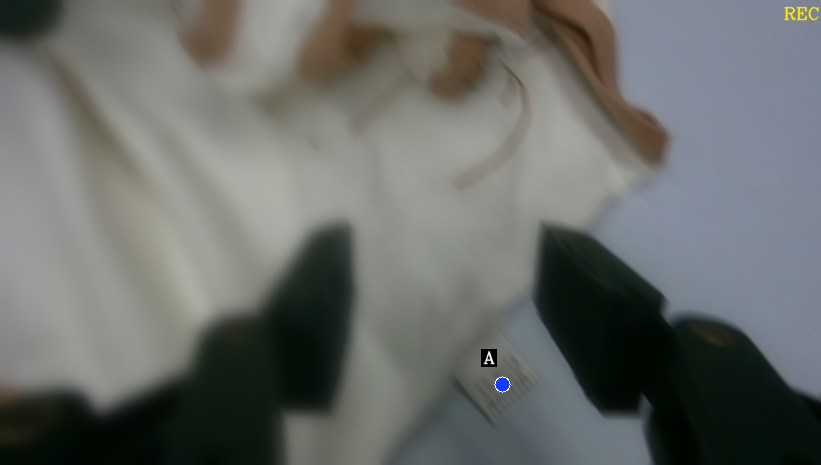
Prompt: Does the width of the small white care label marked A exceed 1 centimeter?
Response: Yes

